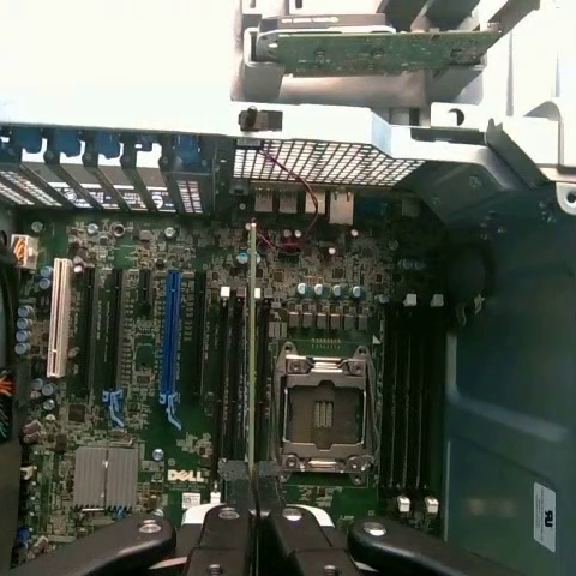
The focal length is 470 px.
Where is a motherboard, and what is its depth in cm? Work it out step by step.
Pixel: (137, 339)
Edges: (31, 383), (431, 370)
Size in pixels = sqrt((431 - 31)^2 + (383 - 370)^2) = 400 px
True size ≈ 29.8 cm
Distance from the camera = focal length * true size / size in pixels = 470 * 29.8 / 400 = 35.0 cm
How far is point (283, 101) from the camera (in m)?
0.384
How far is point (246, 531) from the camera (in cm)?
9.1
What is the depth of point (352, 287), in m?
0.359
